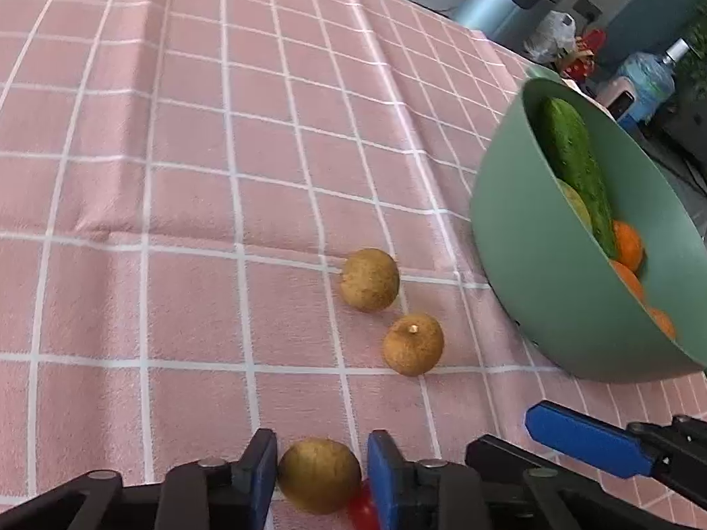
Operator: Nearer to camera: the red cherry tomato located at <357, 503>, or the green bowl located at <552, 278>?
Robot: The red cherry tomato
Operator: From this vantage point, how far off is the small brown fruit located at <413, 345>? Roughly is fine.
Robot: About 8in
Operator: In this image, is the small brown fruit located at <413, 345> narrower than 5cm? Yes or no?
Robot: Yes
